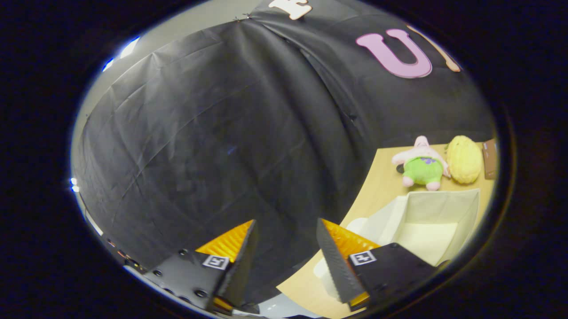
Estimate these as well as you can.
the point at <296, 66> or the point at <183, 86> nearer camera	The point at <183, 86>.
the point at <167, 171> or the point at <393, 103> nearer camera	The point at <167, 171>.
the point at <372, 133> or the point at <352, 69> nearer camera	The point at <352, 69>.
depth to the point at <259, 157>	21.8 inches.
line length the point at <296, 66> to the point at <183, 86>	20.5 inches.
